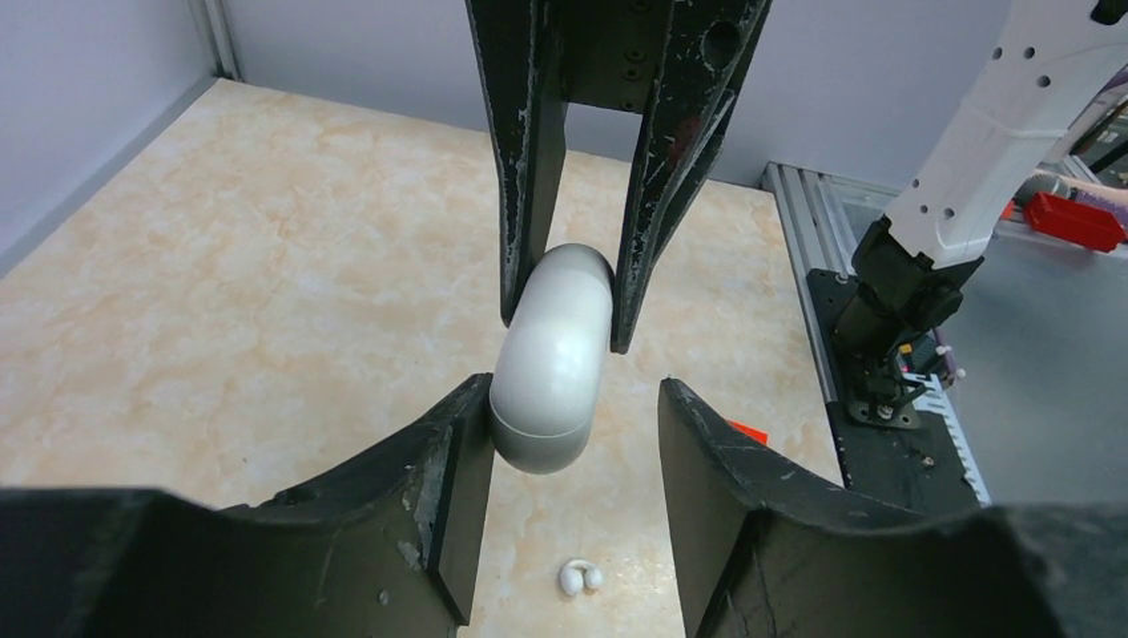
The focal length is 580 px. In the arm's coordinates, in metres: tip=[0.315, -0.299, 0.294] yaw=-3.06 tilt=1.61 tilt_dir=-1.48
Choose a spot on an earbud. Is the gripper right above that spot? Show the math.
Earbud: at (581, 574)
Spot straight below the gripper: (573, 393)
Error right in the image: about 0.042 m
Error up in the image: about 0.049 m (measured in the arm's xy plane; from this camera angle, the point appears below the landing spot)
Image right, in the arm's axes = (cos(yaw), sin(yaw)) = (cos(-3.06), sin(-3.06)) = (-0.997, -0.082)
Image up, in the arm's axes = (-sin(yaw), cos(yaw)) = (0.082, -0.997)
Move = error right * image right + error up * image up = 0.042 * (-0.997, -0.082) + 0.049 * (0.082, -0.997) = (-0.038, -0.052) m
Goal = tip + move = (0.315, -0.299) + (-0.038, -0.052) = (0.277, -0.351) m
Distance to move = sqrt((-0.038)^2 + (-0.052)^2) = 0.064 m
Lined up (within 0.02 m)? 0.064 >= 0.02, so no
